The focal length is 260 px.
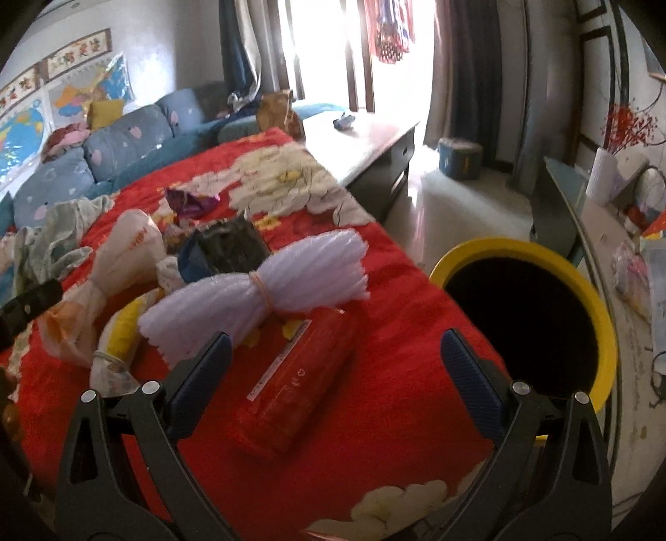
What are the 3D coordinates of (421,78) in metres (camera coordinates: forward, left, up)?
(2.011, -0.912, 1.925)

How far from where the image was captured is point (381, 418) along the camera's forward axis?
0.114m

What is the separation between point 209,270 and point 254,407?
10.5 centimetres

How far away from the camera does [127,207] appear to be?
1.341 feet

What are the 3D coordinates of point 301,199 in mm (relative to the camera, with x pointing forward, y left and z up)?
(293, 36, 77)

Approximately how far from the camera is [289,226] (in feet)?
0.864

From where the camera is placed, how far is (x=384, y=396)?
0.123 meters

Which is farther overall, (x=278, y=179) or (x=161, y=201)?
(x=161, y=201)

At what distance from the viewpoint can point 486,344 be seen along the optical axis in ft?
0.453

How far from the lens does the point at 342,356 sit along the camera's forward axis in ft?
0.444

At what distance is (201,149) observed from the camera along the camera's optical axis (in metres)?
1.814

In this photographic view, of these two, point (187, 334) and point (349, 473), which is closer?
point (349, 473)

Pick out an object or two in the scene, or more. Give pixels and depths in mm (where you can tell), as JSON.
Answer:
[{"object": "purple wrapper", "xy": [192, 204], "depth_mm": 304}, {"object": "dark blue bag", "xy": [224, 246], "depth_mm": 176}, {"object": "small blue box", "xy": [460, 156], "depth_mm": 1444}, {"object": "cluttered glass shelf", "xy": [615, 232]}, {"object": "red flowered cloth", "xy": [374, 416], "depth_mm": 115}, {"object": "yellow-rimmed bin", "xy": [529, 320], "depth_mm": 305}]

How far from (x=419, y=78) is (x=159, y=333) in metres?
2.906

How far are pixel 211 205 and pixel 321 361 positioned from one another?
0.938ft

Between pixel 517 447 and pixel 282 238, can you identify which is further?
pixel 282 238

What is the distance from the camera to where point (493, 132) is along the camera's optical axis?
1.463 metres

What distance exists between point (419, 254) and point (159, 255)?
1019mm
